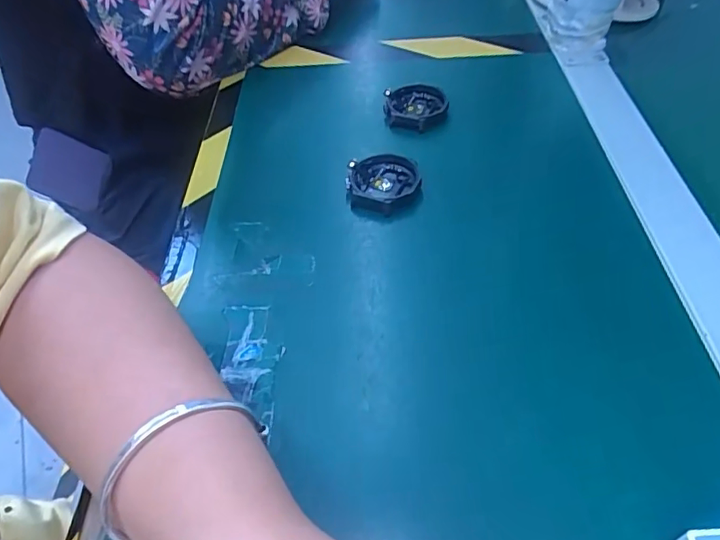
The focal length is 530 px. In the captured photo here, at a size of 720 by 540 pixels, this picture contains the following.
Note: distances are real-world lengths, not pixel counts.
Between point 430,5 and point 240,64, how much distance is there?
287 mm

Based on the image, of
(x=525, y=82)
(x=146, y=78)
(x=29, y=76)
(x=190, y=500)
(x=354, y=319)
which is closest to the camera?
(x=190, y=500)

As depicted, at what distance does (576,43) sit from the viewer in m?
0.469

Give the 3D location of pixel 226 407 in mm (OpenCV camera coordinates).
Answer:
(-49, 50, 193)

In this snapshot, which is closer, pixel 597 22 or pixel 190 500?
pixel 190 500

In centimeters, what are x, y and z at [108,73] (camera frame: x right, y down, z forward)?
(-23.5, -18.3, 49.1)

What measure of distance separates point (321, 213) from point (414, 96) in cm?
14.4

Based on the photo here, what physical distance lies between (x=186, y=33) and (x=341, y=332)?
11.28 inches

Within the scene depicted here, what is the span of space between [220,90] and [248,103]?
28mm

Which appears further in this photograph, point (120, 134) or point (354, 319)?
point (120, 134)

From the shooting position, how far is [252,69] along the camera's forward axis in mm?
480

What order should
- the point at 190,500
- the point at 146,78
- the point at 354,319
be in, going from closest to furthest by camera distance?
the point at 190,500 < the point at 354,319 < the point at 146,78

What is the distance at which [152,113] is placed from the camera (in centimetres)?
52.4

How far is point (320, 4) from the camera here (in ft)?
1.649

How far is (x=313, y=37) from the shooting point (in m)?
0.507

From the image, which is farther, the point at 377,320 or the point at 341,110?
the point at 341,110

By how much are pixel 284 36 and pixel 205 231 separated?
0.243m

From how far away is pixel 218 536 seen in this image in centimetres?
14.7

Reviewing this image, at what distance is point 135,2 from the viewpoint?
39.4 centimetres

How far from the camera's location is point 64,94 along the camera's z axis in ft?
1.791

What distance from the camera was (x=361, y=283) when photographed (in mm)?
309

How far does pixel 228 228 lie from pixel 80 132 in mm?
348

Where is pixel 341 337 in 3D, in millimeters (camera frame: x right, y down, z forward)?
(-10, 37, 284)
